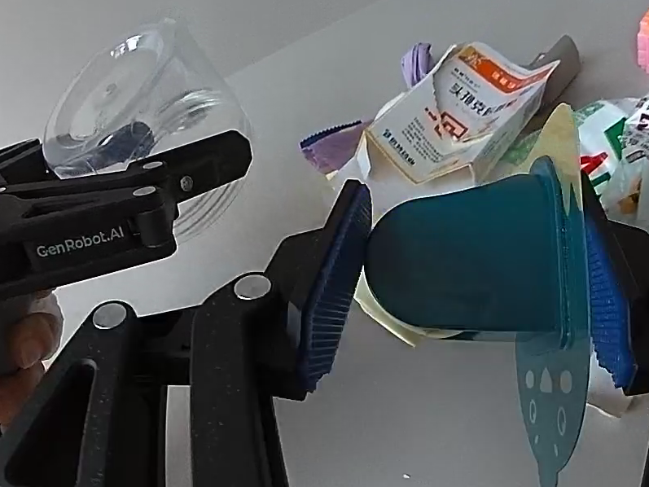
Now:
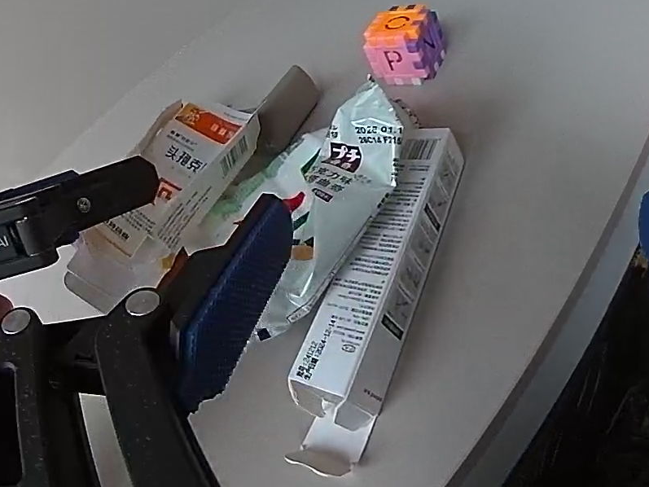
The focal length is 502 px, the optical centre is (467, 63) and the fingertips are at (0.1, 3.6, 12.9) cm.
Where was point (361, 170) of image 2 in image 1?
out of view
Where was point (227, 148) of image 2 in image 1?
[521, 97]
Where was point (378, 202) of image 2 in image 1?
out of view
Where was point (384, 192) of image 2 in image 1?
out of view
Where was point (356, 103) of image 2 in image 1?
out of view
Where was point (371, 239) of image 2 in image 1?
out of view
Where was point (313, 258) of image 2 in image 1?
[638, 212]
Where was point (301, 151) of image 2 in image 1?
[601, 116]
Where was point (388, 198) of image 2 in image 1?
out of view
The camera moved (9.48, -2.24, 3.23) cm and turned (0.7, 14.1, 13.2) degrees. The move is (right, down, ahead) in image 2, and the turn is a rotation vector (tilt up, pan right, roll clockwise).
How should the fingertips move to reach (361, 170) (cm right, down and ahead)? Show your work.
Same point in image 1: out of view, so can't triangulate
Estimated depth: about 21.5 cm
Right of the camera: about -4.7 cm
Down from the camera: about 4.7 cm
Offset = (right, down, depth) - fingertips = (-4.7, 4.7, 21.5) - (0.1, 3.6, 12.9) = (-4.8, 1.1, 8.6) cm
Is that point where the fingertips would close? no
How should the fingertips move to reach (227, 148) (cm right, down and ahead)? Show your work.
Same point in image 1: (521, 97)
Lens distortion: too large to triangulate
Estimated depth: about 23.2 cm
Right of the camera: about -12.2 cm
Down from the camera: about 4.3 cm
Offset = (right, down, depth) - fingertips = (-12.2, 4.3, 23.2) - (0.1, 3.6, 12.9) = (-12.3, 0.7, 10.3) cm
Is that point where the fingertips would close? no
